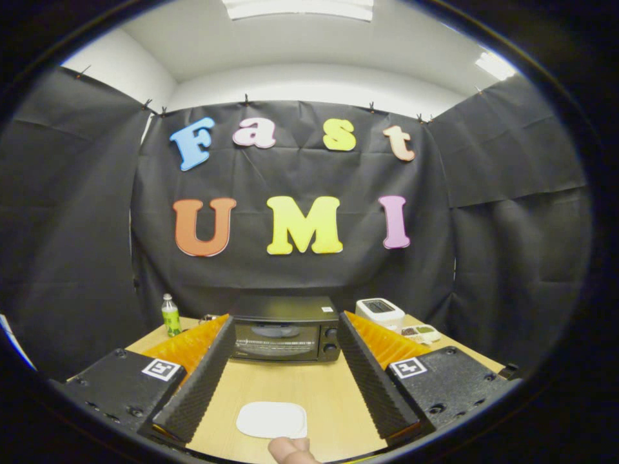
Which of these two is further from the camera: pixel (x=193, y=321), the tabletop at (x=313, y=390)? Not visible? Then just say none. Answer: Of pixel (x=193, y=321) and the tabletop at (x=313, y=390), the one farther from the camera is pixel (x=193, y=321).
